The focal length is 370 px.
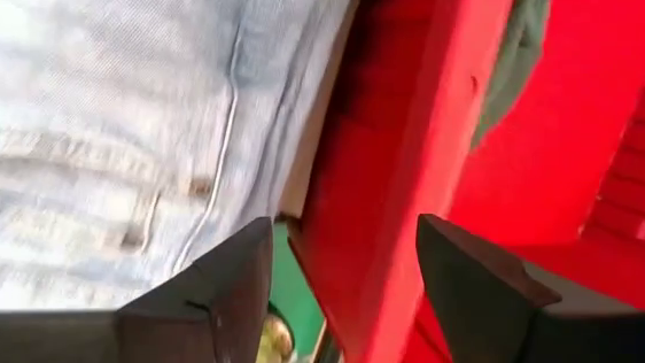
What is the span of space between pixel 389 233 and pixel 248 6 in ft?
0.419

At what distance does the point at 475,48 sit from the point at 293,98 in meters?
0.112

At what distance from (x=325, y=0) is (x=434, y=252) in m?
0.153

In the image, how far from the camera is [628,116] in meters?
0.437

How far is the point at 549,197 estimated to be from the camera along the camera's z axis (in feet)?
1.438

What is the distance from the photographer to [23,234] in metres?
0.176

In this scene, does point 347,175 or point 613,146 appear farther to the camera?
point 613,146

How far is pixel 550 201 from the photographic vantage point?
442 millimetres

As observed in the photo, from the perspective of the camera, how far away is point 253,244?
0.275 ft

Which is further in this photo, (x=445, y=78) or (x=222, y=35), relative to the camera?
(x=222, y=35)

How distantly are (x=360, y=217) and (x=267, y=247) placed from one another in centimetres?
9.5

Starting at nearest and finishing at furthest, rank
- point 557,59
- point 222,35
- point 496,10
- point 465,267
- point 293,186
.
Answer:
point 465,267 → point 496,10 → point 222,35 → point 293,186 → point 557,59

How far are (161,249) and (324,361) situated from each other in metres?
0.227

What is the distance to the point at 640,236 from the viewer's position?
428 millimetres

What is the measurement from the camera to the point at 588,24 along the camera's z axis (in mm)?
370

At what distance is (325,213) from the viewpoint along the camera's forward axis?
0.233m

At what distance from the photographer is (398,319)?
142 millimetres

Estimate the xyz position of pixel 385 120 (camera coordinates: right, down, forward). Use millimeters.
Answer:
(29, -29, 177)

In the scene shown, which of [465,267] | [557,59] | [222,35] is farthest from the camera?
[557,59]

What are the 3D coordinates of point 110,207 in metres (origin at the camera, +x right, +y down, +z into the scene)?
(-0.114, 0.014, 0.195)

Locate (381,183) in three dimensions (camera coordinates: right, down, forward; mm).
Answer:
(27, 1, 175)

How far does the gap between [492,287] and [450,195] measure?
0.064m

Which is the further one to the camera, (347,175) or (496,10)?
(347,175)
